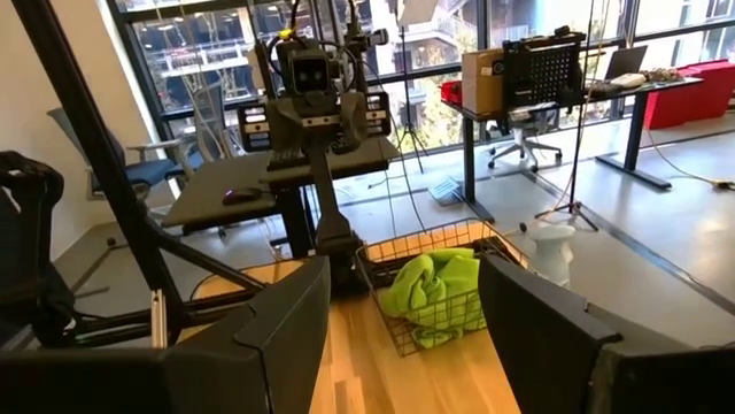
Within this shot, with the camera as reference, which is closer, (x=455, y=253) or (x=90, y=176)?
(x=455, y=253)

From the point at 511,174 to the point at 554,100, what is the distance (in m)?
1.135

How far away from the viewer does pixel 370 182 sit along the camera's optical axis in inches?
144.05

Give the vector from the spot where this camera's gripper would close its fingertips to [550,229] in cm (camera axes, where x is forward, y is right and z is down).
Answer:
(40.7, 23.4, 1.3)

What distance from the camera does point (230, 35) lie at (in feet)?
10.995

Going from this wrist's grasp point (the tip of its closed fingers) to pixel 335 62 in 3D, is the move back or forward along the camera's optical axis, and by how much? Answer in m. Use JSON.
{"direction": "forward", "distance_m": 0.359}

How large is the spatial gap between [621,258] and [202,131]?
3.082 meters

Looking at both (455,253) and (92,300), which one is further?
(92,300)

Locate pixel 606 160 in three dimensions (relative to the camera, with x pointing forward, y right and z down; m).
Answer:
(3.358, 2.105, -0.422)

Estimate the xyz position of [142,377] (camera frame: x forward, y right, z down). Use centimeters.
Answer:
(3.5, -2.2, 1.6)

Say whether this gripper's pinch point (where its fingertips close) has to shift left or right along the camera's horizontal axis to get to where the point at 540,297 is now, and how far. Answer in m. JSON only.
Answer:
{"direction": "right", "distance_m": 0.024}

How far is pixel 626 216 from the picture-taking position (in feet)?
8.296

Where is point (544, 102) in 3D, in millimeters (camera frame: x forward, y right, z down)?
(2346, 1075, -657)

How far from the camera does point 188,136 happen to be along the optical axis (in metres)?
3.366

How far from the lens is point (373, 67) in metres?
3.562

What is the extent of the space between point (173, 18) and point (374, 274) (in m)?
3.469

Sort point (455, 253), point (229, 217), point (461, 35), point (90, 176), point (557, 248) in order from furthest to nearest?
1. point (461, 35)
2. point (90, 176)
3. point (229, 217)
4. point (455, 253)
5. point (557, 248)

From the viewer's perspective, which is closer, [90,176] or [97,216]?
[90,176]

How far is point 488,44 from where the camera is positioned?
350.8 centimetres

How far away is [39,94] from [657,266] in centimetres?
435.6

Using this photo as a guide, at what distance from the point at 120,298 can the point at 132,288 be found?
10.9cm

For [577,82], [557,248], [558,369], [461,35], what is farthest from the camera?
[461,35]

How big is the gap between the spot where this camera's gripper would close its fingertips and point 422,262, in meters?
0.589

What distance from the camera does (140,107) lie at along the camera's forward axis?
127.20 inches

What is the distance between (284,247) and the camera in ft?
8.912

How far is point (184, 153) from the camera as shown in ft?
10.120

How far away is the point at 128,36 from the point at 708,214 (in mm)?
4630
